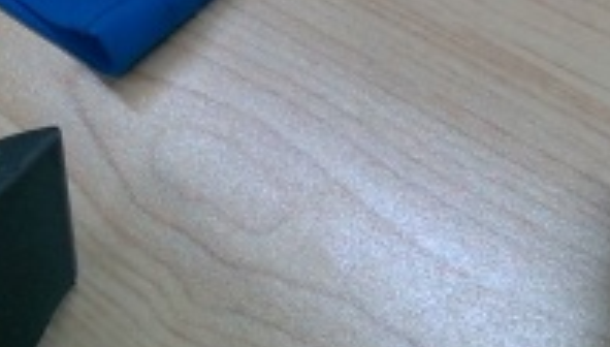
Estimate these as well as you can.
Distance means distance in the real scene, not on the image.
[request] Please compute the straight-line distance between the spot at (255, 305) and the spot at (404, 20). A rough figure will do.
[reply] Straight line: 6 cm.
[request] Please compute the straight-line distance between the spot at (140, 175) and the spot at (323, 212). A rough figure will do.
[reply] Straight line: 3 cm.
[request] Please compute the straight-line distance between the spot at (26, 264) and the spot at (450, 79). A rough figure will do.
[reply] Straight line: 7 cm.
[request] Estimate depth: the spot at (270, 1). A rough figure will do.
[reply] It's roughly 12 cm from the lens.
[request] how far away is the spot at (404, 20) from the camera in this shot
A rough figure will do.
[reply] The camera is 12 cm from the spot at (404, 20).
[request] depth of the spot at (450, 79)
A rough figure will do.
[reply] Roughly 11 cm from the viewpoint.
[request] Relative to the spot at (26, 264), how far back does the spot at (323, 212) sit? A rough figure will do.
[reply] That's about 3 cm.
